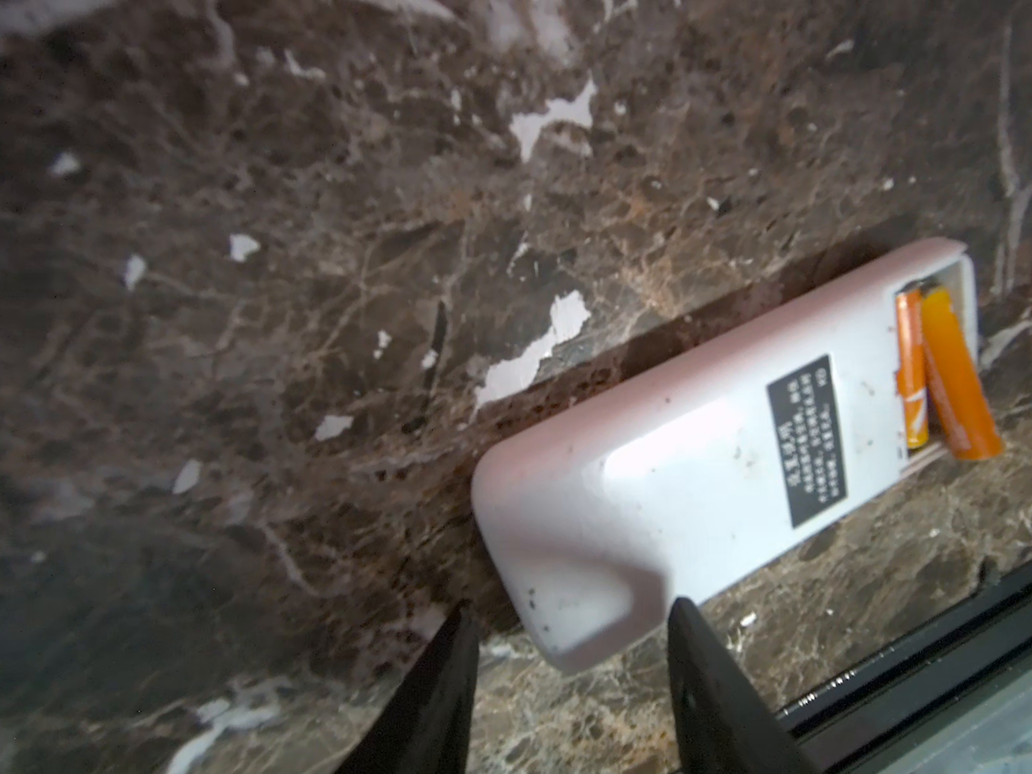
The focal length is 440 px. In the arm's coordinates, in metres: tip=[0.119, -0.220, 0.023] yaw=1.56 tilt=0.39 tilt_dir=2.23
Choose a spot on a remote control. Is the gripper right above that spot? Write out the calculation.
Remote control: pixel (667, 482)
Where the gripper would land: (564, 625)
Gap right in the picture ≈ 0.022 m
Gap up in the picture ≈ 0.030 m
Picture right, in the arm's axes = (cos(yaw), sin(yaw)) = (cos(1.56), sin(1.56)) = (0.011, 1.000)
Picture up, in the arm's axes = (-sin(yaw), cos(yaw)) = (-1.000, 0.011)
Move = gap right × picture right + gap up × picture up = 0.022 × (0.011, 1.000) + 0.030 × (-1.000, 0.011) = (-0.030, 0.022) m
New position = tip + move = (0.119, -0.220) + (-0.030, 0.022) = (0.089, -0.198) m
Length of the move = √((-0.030)² + 0.022²) = 0.037 m
Lined up (within 0.02 m)? 0.037 ≥ 0.02, so no
